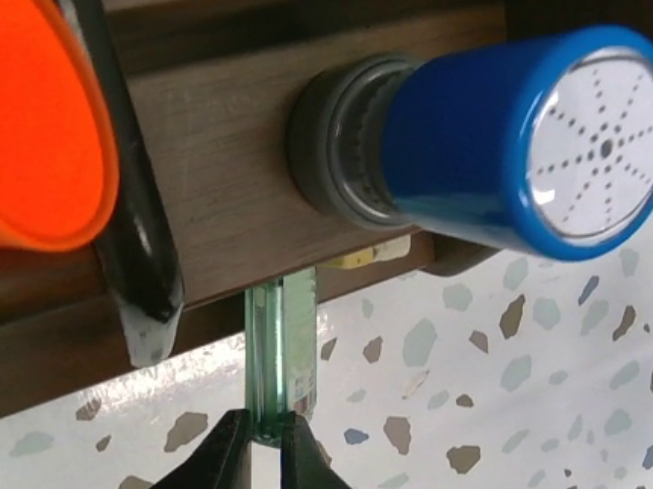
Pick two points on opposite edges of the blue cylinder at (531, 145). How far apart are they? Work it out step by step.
Actual span ≈ 2.7 cm
Opposite edges: (512, 42), (553, 258)
Apparent span = sqrt((553 - 512)^2 + (258 - 42)^2) = 220 px
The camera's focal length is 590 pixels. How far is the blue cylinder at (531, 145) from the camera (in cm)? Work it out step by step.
Distance = focal length * actual span / apparent span = 590 * 2.7 / 220 = 7.2 cm
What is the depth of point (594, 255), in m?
0.074
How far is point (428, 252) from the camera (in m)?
0.187
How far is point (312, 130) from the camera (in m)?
0.109
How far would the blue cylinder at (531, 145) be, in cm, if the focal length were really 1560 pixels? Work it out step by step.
Distance = focal length * actual span / apparent span = 1560 * 2.7 / 220 = 19.1 cm
